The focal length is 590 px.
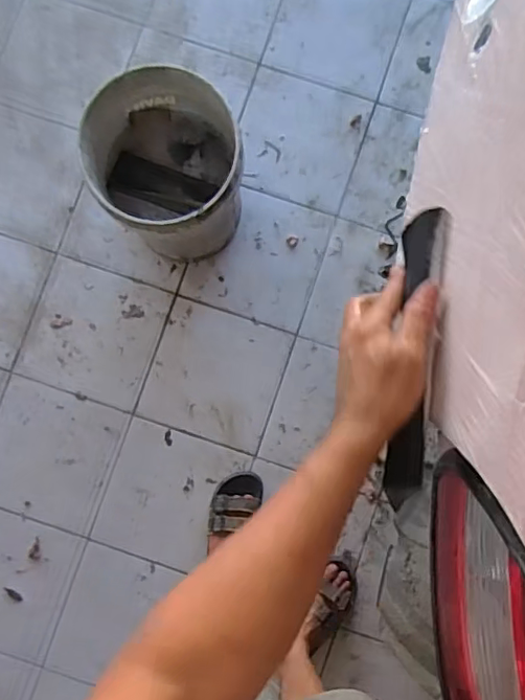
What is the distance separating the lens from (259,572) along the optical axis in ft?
1.299

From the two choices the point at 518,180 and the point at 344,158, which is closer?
the point at 518,180

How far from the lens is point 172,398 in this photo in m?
1.373

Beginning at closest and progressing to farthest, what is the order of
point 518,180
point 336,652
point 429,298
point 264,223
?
point 518,180, point 429,298, point 336,652, point 264,223

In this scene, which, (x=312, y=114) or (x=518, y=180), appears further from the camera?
(x=312, y=114)

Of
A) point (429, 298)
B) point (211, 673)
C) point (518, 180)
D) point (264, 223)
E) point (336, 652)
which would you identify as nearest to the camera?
point (211, 673)

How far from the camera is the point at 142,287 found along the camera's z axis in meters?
1.415

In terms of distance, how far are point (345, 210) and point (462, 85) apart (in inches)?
35.42

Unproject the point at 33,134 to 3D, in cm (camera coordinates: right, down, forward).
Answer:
(-55.1, -51.7, 148.8)

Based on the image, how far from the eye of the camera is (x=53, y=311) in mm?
1416

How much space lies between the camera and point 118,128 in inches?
48.47

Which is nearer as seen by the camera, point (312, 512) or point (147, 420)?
point (312, 512)

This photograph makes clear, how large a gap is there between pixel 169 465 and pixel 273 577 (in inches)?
38.92

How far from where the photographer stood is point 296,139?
146.4cm

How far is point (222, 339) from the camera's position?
1389 millimetres

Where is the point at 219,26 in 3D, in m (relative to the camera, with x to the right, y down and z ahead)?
(-0.104, -0.787, 1.506)

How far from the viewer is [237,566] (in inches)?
15.55

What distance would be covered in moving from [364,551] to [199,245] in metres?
0.792

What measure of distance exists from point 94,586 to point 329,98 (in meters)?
1.267

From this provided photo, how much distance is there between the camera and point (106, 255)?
56.44 inches

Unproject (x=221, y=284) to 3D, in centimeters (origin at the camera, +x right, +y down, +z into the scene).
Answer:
(-9.6, -15.2, 140.9)

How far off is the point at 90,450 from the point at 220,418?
1.012ft

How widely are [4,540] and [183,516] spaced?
0.412 metres
